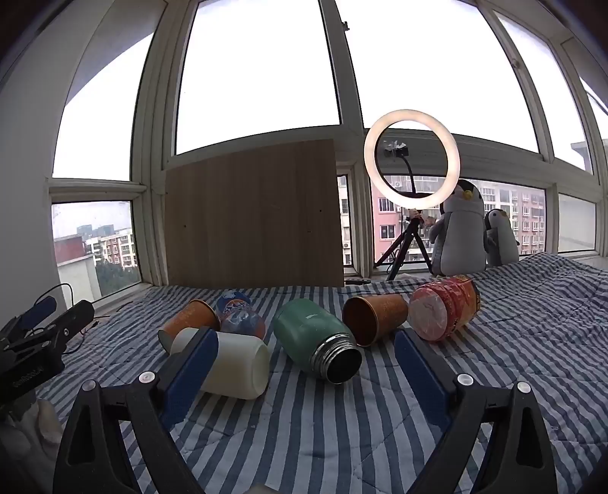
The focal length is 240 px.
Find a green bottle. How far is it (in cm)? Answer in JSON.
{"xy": [313, 336], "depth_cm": 24.3}
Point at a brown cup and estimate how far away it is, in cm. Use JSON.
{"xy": [389, 316], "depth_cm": 30.3}
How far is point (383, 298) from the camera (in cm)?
32.1
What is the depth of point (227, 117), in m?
0.65
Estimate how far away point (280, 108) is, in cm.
62.8
